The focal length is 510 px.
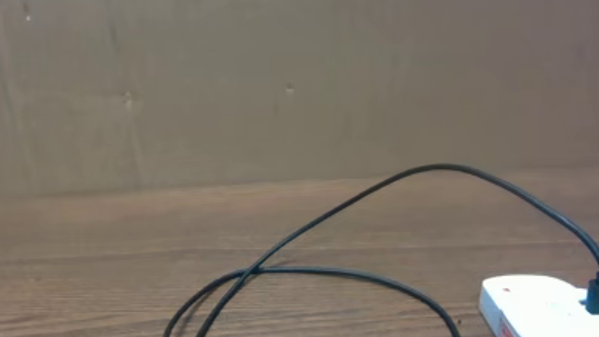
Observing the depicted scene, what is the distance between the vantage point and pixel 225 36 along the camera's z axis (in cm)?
57.2

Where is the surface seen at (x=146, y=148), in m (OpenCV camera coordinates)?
(-0.189, -0.026, 0.610)

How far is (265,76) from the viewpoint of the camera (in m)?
0.590

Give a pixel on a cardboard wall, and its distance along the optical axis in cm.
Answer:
(190, 54), 57.6 cm

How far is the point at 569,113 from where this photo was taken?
24.79 inches

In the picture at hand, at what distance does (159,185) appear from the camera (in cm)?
62.9

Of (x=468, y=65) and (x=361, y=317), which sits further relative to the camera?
(x=468, y=65)

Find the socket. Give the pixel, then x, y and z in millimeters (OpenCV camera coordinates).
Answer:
[549,326], at (137, 89, 302)

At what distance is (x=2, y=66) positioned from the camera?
1.849 ft

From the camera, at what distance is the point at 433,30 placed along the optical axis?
586mm

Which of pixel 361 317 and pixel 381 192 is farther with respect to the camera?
pixel 381 192

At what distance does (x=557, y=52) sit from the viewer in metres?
0.604

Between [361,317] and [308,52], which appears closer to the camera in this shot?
[361,317]

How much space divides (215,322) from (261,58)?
1.028 ft

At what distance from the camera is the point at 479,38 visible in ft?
1.944

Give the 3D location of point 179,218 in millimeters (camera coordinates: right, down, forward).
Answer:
(-133, 55, 549)

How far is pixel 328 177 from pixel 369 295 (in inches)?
9.47

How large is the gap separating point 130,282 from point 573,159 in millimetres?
522

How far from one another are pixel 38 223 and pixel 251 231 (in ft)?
0.842
